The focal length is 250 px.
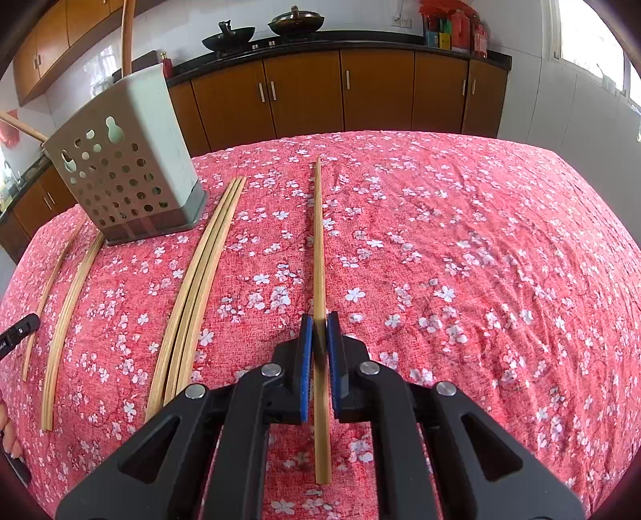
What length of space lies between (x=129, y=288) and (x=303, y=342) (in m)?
0.162

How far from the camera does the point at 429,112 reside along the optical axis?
1.172 meters

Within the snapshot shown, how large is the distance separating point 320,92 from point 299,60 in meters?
0.210

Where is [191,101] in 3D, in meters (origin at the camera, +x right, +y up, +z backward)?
(-0.659, 0.810, -0.946)

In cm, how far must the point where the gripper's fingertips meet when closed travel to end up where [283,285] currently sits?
3.7

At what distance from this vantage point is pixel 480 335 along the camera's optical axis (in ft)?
0.372

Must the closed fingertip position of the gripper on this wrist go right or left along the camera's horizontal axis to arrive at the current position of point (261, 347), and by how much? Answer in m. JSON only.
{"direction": "left", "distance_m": 0.032}

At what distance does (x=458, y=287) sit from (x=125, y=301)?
24.0 centimetres

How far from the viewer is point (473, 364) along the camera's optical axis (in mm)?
103

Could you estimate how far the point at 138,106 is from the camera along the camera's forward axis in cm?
10.7

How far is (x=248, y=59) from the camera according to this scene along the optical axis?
0.852 m

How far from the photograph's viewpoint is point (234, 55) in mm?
901

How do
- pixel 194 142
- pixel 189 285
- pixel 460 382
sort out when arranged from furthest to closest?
pixel 194 142
pixel 189 285
pixel 460 382

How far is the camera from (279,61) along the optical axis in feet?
2.922

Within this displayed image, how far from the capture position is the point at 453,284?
5.45 inches

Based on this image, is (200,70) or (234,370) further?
(200,70)

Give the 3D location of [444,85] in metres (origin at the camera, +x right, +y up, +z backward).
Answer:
(0.716, 1.011, -1.029)

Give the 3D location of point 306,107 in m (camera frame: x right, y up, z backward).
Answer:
(-0.070, 0.790, -1.109)

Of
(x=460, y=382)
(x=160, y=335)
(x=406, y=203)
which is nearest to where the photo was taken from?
(x=460, y=382)

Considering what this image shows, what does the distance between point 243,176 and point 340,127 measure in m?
1.186

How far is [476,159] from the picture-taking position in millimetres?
251

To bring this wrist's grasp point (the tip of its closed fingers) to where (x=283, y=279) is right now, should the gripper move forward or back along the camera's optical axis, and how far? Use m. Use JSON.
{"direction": "forward", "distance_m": 0.023}

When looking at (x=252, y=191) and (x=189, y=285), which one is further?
(x=252, y=191)

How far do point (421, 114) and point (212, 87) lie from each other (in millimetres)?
1157

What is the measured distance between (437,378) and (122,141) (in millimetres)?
249

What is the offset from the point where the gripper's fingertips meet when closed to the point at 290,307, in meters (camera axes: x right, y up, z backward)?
(-0.018, 0.009, -0.010)

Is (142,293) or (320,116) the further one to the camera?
(320,116)
